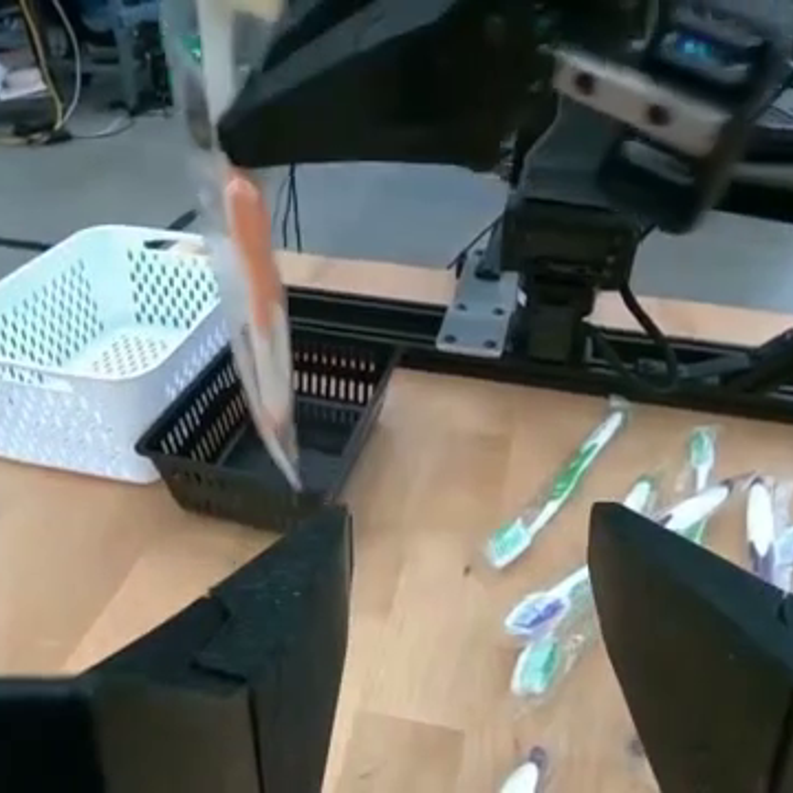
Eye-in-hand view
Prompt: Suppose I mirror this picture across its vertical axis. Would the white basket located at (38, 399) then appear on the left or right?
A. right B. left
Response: A.

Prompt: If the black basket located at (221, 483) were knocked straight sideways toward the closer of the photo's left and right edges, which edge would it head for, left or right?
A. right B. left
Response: B.

